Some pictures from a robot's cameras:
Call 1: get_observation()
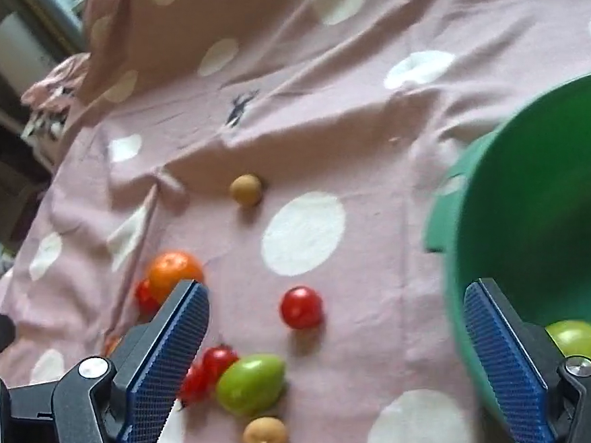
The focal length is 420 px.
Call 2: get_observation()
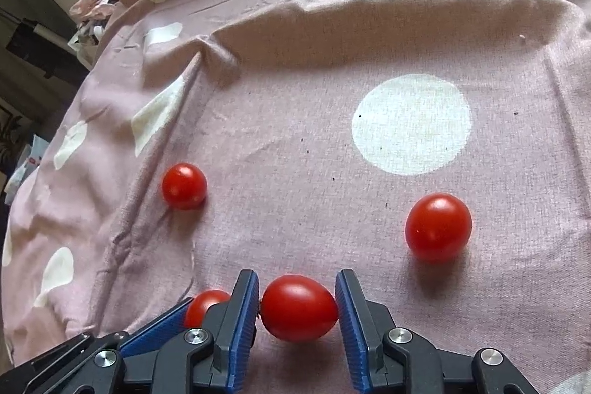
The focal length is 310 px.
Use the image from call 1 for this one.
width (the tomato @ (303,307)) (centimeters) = 2.7
